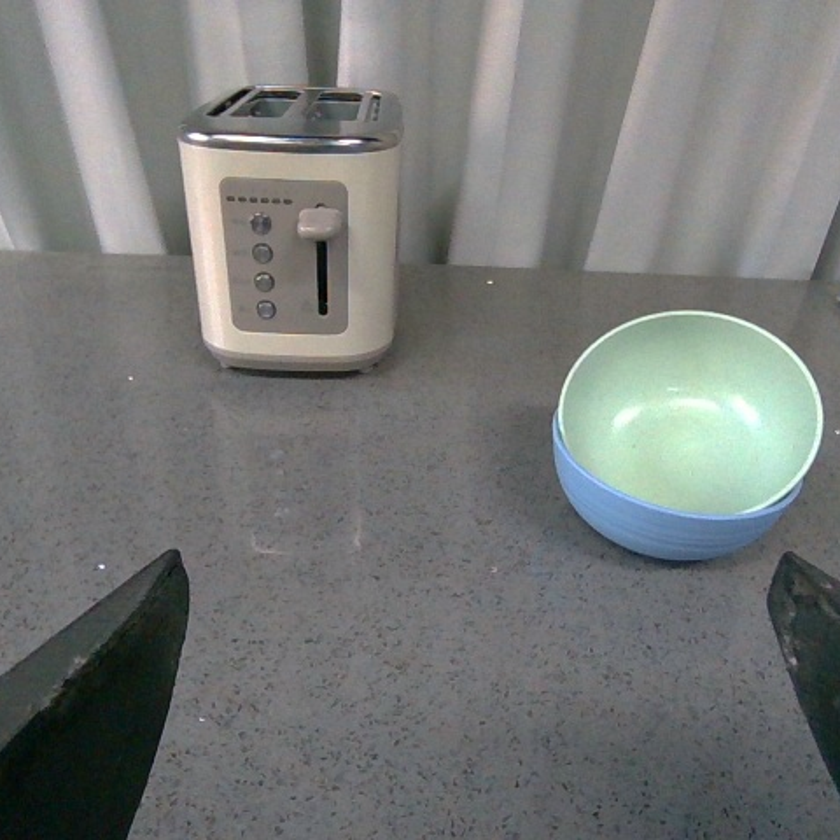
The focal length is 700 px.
Right now, the blue bowl at <671, 520> is 10.5 inches from the gripper tips.
